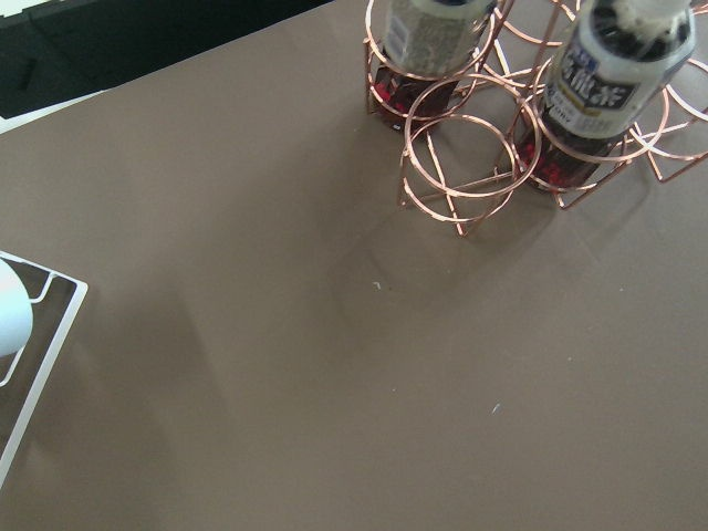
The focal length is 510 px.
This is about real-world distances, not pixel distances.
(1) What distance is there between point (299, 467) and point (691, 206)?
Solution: 0.401 metres
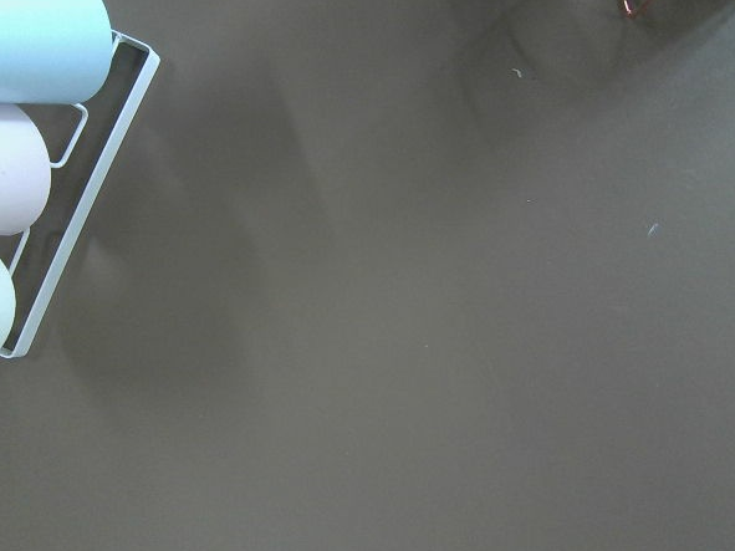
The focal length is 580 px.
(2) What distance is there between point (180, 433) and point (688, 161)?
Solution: 0.381 metres
